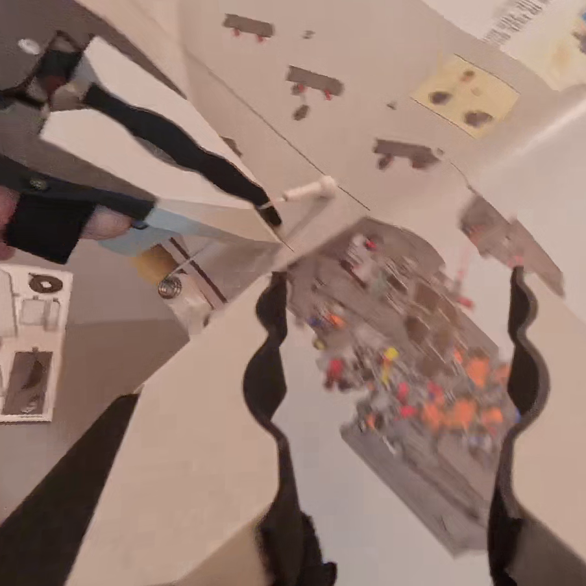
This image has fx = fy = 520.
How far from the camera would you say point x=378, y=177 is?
Looks like 250mm.
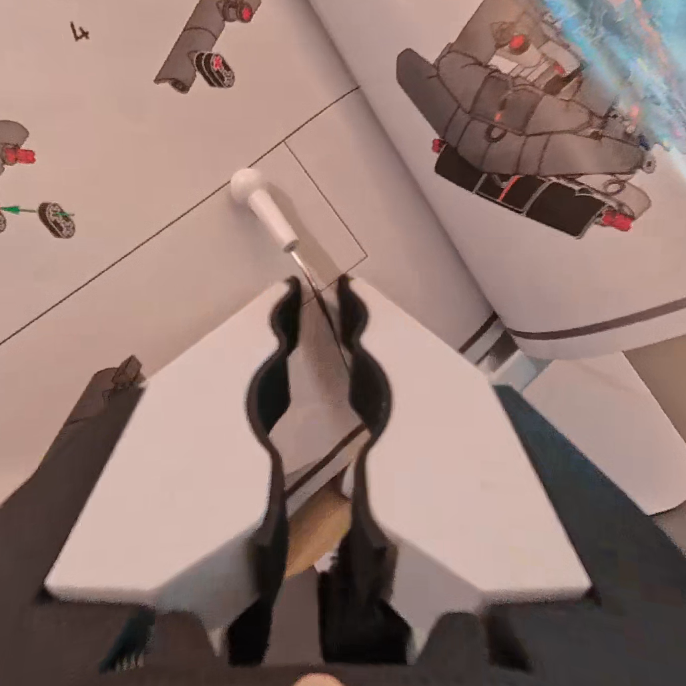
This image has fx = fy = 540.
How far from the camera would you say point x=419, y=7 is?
Looks like 129mm.
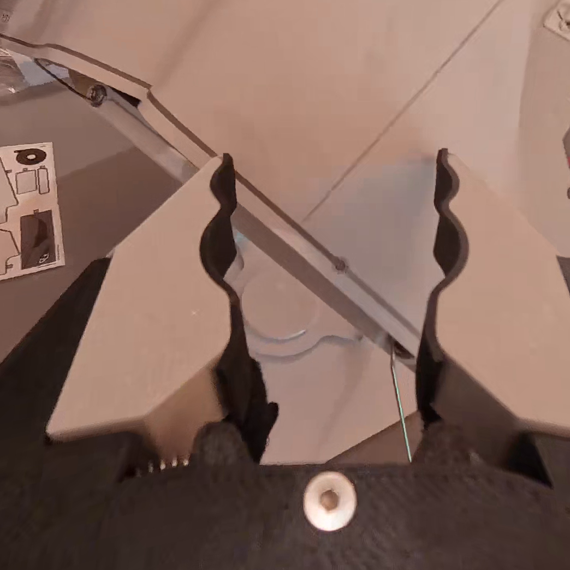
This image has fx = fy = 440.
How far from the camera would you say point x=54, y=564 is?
Looks like 54mm.
